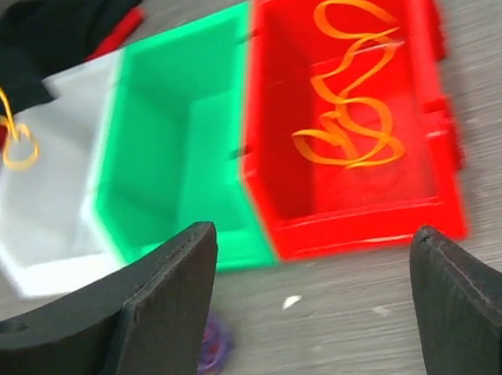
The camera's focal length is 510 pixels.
Centring the white bin located at (45, 245) horizontally in the photo means moving it to the right.
Direction to move the gripper sideways, away from the red bin located at (383, 212): left.
toward the red bin located at (383, 212), the camera-relative depth direction for the white bin located at (45, 245): closer
